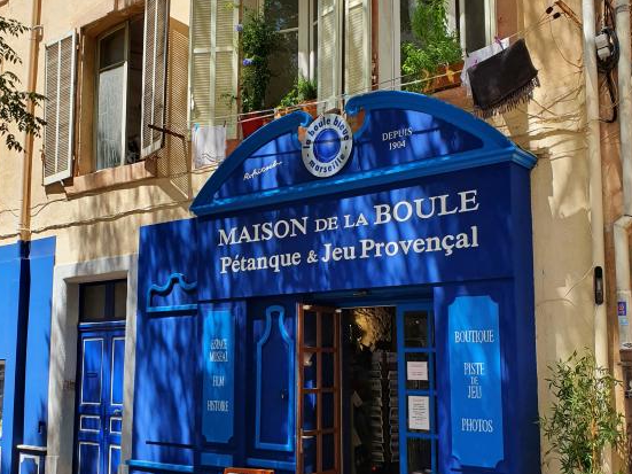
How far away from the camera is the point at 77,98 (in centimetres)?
1081

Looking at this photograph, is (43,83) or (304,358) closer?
(304,358)

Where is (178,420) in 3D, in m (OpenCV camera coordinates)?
(-1.50, 2.00, 8.80)

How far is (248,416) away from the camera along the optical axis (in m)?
8.10

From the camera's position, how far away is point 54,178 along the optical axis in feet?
35.3

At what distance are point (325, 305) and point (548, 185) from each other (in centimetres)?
265

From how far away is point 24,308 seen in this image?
35.9ft

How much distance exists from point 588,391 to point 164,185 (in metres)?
5.44

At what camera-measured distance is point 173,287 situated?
30.0 feet

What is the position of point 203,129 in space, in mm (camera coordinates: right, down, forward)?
(-1251, -1199, 9036)

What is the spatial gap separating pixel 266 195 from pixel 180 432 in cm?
279

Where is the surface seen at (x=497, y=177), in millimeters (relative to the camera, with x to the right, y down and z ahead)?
(1457, -479, 6582)

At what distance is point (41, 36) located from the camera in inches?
456

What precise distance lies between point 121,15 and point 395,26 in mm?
4207

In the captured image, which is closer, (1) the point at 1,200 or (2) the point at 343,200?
(2) the point at 343,200

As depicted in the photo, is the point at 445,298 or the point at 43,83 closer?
the point at 445,298

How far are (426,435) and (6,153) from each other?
7.72m

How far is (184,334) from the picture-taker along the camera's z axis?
29.4 feet

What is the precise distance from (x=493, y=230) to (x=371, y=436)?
307cm

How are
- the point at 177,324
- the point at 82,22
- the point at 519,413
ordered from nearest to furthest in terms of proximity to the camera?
1. the point at 519,413
2. the point at 177,324
3. the point at 82,22

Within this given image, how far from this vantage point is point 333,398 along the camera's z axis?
822 cm

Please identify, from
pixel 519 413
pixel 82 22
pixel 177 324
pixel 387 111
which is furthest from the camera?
pixel 82 22

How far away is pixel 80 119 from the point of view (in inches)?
425
